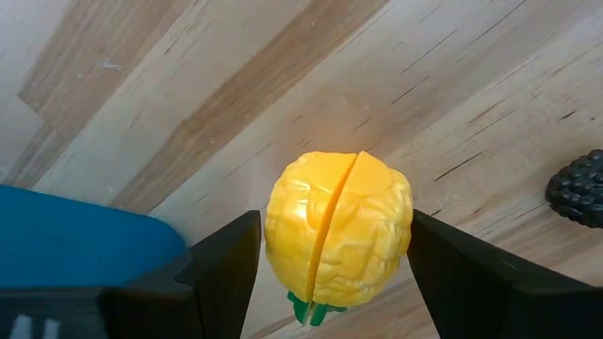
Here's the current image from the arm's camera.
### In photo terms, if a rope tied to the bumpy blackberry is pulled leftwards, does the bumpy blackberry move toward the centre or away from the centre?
toward the centre

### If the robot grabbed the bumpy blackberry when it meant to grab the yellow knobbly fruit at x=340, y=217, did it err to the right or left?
right

